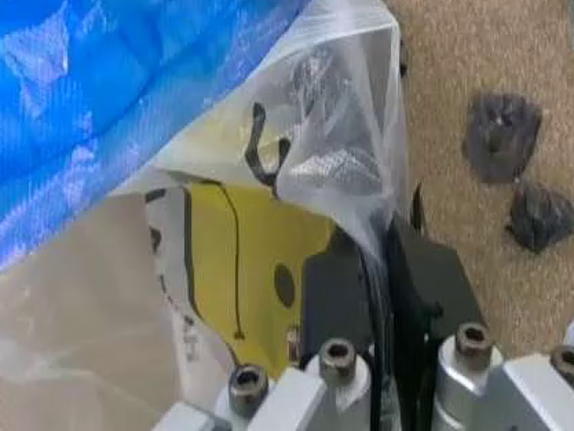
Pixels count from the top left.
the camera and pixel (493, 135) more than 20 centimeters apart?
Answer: Yes
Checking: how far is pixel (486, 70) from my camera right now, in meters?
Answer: The depth is 0.375 meters.
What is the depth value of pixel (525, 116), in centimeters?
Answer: 35.3 centimeters, roughly.
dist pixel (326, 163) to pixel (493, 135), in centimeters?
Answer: Looks like 29.6 centimeters.
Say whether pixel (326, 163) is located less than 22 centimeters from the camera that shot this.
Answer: Yes
